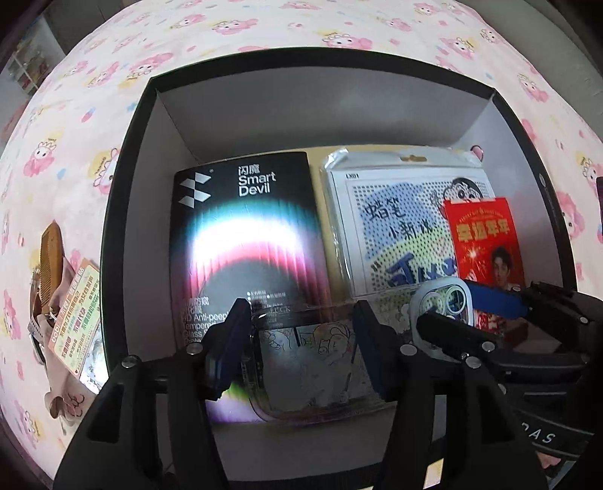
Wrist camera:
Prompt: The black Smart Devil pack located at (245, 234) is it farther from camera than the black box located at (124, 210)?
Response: Yes

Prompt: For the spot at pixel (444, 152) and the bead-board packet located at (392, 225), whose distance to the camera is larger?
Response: The spot at pixel (444, 152)

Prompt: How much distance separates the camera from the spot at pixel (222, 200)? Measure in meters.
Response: 0.149 m

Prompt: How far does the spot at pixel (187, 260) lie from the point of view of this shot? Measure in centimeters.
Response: 13.9 cm

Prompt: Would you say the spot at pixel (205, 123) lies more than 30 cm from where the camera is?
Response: No

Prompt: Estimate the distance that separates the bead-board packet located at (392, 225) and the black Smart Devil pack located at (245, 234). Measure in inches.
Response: 3.9 in

